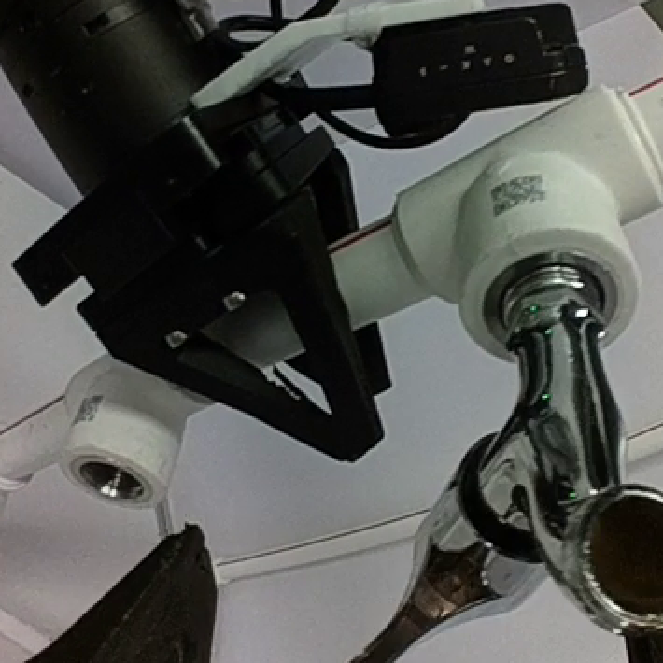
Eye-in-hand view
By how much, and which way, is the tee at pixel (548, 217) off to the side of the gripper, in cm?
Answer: 2.4 right
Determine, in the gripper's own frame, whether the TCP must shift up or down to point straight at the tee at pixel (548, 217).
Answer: up
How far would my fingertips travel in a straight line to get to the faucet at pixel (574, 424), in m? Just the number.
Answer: 0.033
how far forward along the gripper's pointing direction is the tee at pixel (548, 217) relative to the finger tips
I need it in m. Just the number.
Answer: 0.052
